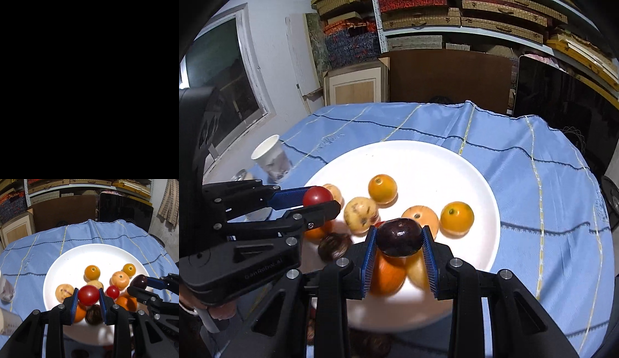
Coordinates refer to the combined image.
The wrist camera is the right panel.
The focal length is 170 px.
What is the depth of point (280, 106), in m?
0.989
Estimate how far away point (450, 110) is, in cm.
39.8
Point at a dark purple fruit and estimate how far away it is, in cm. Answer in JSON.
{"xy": [399, 240], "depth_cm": 10.0}
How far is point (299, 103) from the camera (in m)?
1.130
